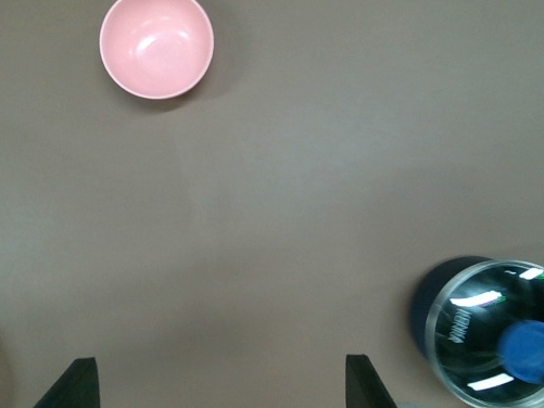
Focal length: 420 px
[request] What depth would a depth sensor at the camera report for the pink bowl? Use a full sentence. If something is missing from the image, reply n/a.
[reply] The estimated depth of the pink bowl from the camera is 21.3 inches.
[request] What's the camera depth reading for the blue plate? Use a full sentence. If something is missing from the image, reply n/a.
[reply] n/a
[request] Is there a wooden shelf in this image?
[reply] no
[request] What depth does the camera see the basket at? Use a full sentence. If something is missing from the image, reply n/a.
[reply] n/a
